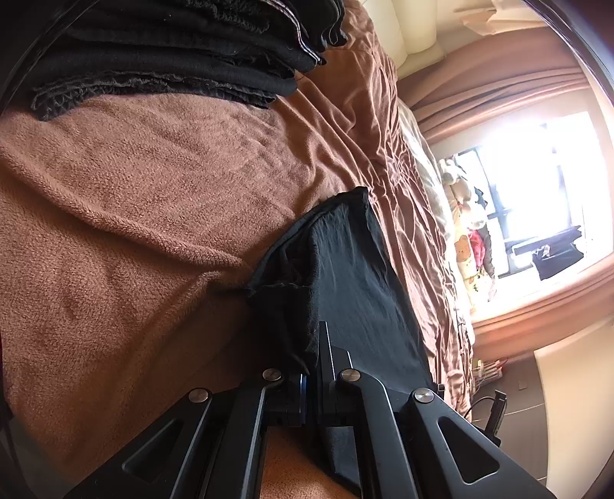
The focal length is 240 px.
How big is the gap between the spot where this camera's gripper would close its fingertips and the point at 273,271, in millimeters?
38

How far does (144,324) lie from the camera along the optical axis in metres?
0.075

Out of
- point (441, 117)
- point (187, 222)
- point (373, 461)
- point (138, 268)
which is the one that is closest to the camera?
point (373, 461)

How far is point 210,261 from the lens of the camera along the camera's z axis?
0.107 metres

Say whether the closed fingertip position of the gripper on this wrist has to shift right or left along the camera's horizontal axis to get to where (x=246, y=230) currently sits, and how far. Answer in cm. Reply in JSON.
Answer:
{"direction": "left", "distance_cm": 3.7}

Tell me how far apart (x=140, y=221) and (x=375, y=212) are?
13.95 inches

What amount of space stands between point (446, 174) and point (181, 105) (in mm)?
1634

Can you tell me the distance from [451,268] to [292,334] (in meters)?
1.348

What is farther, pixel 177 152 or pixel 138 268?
pixel 177 152

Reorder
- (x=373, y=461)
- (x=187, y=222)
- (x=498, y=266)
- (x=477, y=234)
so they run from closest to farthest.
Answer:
(x=373, y=461)
(x=187, y=222)
(x=477, y=234)
(x=498, y=266)

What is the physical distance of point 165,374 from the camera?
76 millimetres

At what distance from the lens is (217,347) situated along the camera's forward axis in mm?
100

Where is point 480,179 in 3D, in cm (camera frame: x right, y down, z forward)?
(173.8, -87.9, 178.5)

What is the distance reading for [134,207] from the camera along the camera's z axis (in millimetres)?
84

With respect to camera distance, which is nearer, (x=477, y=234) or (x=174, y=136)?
(x=174, y=136)

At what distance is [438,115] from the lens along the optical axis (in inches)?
42.88

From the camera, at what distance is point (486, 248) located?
153.4cm

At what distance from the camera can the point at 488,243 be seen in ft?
4.967

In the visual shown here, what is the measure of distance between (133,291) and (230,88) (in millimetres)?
175

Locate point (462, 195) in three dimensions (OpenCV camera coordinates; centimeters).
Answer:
(108.6, -49.9, 133.9)

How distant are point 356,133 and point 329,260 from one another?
30.0 centimetres

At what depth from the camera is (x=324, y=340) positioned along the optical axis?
10.6 cm

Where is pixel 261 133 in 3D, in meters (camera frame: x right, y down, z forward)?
(-0.042, -0.120, 0.186)

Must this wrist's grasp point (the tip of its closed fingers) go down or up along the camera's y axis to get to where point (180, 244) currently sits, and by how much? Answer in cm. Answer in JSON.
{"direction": "up", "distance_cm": 4.5}

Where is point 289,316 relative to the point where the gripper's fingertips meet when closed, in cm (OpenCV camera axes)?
(-0.8, -1.3, -2.8)

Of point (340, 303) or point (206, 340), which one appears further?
point (340, 303)

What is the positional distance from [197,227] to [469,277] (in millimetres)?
1931
